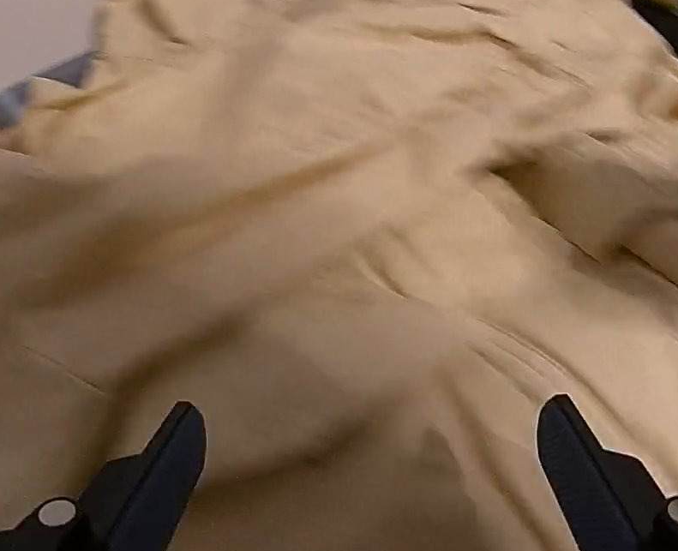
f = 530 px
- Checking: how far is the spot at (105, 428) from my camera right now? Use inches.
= 6.2
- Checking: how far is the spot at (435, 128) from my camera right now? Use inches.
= 9.0
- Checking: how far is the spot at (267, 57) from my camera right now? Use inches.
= 10.3
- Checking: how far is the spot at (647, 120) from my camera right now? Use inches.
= 10.7
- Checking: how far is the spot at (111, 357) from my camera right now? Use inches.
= 6.5
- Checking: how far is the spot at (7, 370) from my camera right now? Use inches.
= 6.6
